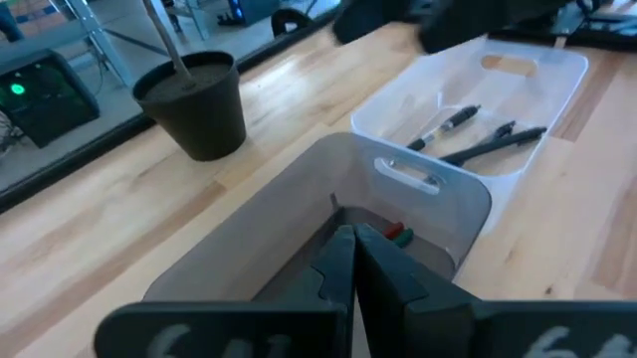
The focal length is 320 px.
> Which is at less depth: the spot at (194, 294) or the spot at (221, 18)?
the spot at (194, 294)
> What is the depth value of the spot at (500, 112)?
roughly 38.6 centimetres
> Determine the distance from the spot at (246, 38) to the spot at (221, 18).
roughly 69.8 centimetres
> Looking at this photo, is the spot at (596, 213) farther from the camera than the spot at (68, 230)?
no
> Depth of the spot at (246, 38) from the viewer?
roughly 311.4 centimetres
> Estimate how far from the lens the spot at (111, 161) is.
roughly 44.6 centimetres
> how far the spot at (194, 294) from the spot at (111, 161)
roughly 32.4 centimetres
